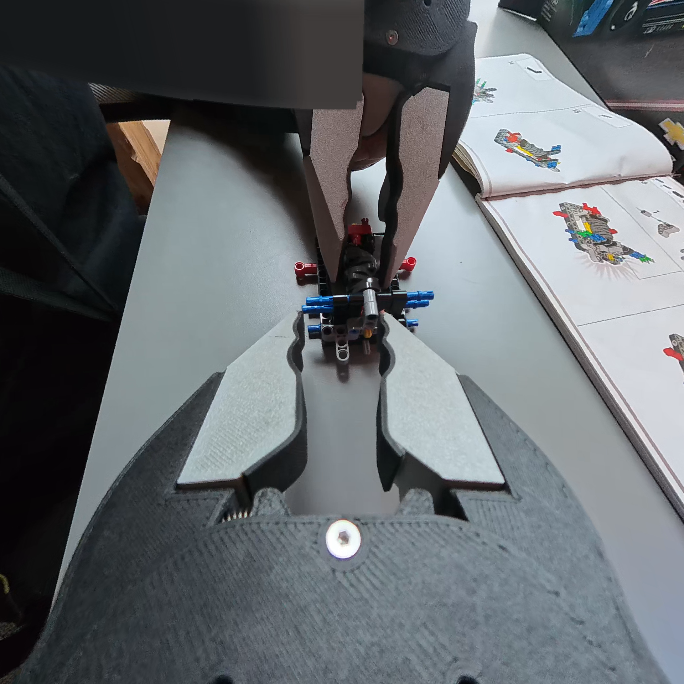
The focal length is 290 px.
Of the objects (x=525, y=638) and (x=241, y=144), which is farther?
(x=241, y=144)

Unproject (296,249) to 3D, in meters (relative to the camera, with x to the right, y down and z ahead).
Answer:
(-0.035, -0.071, 0.222)

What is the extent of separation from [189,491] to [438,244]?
22.7 centimetres

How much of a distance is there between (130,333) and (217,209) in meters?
0.123

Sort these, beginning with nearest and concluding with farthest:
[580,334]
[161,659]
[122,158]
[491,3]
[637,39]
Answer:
1. [161,659]
2. [580,334]
3. [637,39]
4. [491,3]
5. [122,158]

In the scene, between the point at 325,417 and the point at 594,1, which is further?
the point at 594,1

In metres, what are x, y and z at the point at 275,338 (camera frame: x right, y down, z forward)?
(-0.026, -0.001, 0.112)

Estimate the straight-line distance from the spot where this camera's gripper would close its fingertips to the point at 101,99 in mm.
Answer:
404

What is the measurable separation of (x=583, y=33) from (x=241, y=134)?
17.71 inches

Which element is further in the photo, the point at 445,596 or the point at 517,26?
the point at 517,26

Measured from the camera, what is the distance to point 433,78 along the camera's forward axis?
5.69 inches

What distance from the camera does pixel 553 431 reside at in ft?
0.540

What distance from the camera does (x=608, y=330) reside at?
0.191 m

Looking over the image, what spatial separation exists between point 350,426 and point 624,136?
380mm

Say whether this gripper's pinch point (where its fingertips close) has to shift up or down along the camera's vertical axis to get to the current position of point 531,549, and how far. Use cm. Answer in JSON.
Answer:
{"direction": "down", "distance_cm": 5.2}

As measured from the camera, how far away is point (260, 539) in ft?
0.163

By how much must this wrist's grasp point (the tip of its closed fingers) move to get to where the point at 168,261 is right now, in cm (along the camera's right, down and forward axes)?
(-12.8, -4.6, 6.0)

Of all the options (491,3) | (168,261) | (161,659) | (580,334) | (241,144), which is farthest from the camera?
(491,3)

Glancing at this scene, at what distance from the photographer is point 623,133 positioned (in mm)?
280

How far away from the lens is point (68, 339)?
0.174 metres

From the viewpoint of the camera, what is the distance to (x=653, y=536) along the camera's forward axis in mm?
142

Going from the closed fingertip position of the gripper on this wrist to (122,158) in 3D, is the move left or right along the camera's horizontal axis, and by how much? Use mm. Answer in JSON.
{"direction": "left", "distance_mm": 658}

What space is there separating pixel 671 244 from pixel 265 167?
0.345 m

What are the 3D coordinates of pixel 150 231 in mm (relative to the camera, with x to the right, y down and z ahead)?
(-151, -87, 225)

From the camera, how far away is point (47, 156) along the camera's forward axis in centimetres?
16.7

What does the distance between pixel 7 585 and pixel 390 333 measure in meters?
0.345

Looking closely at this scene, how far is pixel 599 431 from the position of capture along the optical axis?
0.165 m
